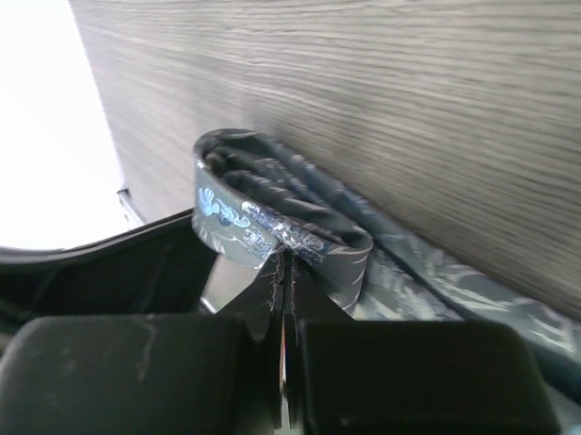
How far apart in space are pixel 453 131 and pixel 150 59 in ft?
0.774

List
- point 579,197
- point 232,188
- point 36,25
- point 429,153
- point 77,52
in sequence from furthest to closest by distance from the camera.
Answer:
point 77,52 → point 36,25 → point 232,188 → point 429,153 → point 579,197

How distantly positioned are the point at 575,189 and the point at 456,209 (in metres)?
0.031

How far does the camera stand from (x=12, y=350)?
34mm

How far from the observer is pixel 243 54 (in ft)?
0.548

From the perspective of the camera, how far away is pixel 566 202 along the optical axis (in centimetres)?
8.3

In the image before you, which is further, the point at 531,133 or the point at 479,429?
the point at 531,133

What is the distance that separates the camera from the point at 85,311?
15.8 cm

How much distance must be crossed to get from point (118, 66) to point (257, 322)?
0.333 m

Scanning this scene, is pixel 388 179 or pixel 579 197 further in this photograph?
pixel 388 179

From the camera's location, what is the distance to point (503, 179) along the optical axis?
3.67 inches

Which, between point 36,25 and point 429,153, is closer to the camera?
point 429,153

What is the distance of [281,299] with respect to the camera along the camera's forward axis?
98mm

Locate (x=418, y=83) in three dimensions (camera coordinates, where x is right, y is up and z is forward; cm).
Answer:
(3.6, 3.7, 10.3)

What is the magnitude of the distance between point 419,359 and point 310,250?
3.61 inches

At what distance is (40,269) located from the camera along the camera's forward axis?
145mm

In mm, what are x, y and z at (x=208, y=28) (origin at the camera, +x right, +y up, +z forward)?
(-41, 94, 184)

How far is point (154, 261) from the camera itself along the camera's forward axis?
173mm

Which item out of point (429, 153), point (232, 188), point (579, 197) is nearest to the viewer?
point (579, 197)

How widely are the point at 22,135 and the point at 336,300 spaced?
51.9cm

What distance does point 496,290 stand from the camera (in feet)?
0.331

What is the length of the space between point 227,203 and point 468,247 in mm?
84

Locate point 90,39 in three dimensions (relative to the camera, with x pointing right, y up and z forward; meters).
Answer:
(-0.206, 0.184, 0.380)
